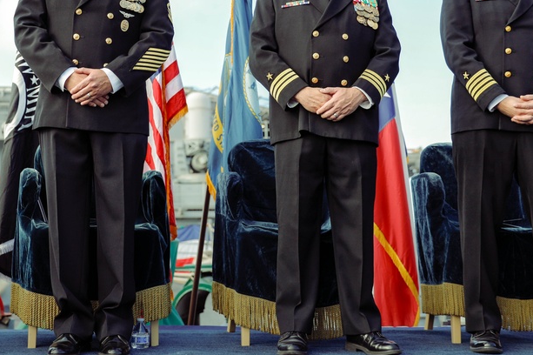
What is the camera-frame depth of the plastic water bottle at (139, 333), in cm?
340.4
